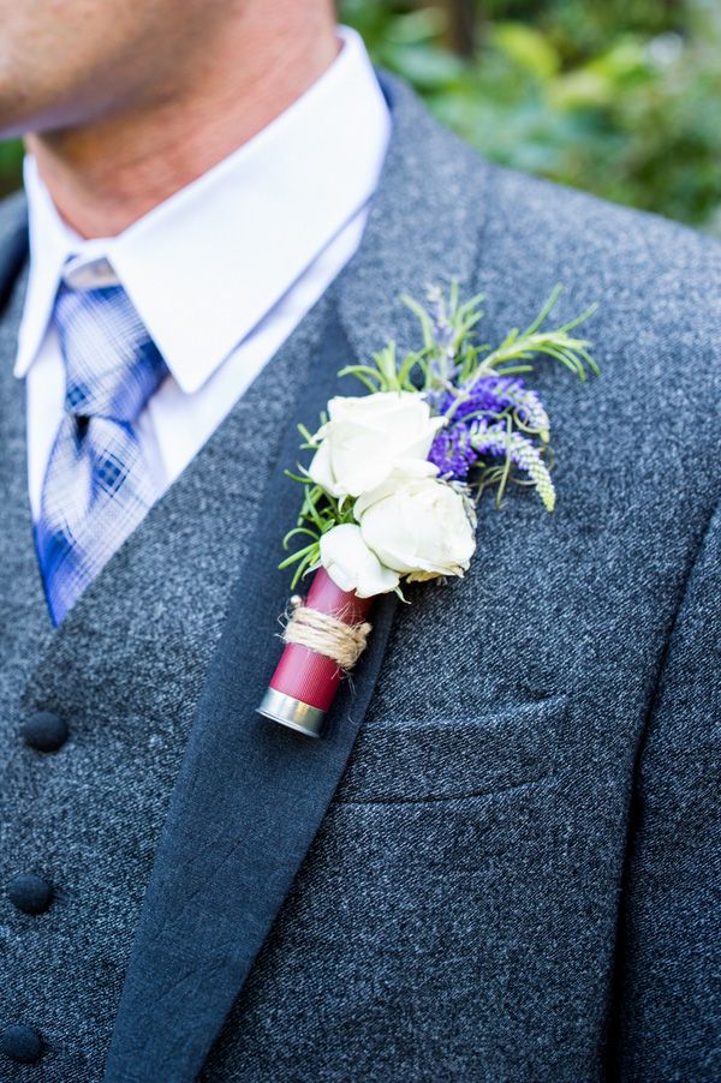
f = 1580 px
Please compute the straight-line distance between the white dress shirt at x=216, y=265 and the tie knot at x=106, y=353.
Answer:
5.2 cm
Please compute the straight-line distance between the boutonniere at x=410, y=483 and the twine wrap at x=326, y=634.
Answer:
5.3 cm
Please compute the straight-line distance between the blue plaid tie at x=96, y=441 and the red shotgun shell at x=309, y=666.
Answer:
13.8 cm
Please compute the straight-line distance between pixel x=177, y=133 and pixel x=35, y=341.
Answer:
9.8 cm
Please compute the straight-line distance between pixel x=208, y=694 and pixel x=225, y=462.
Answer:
8.5 cm
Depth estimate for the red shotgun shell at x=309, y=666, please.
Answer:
48.2 cm
